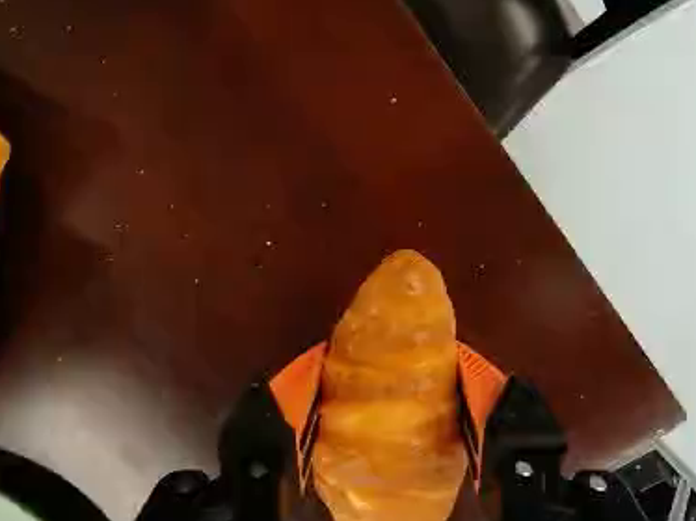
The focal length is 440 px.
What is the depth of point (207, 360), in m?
0.281
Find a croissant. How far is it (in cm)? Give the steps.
Position in the image: (389, 454)
Endpoints: (321, 416), (456, 416)
Size in pixels = 456 - 321 = 135 px
Real size ≈ 5.0 cm
Depth = focal length · real size / size in pixels = 440 · 5.0 / 135 = 16.3 cm
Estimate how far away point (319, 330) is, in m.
0.273
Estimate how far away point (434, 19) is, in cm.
51.9
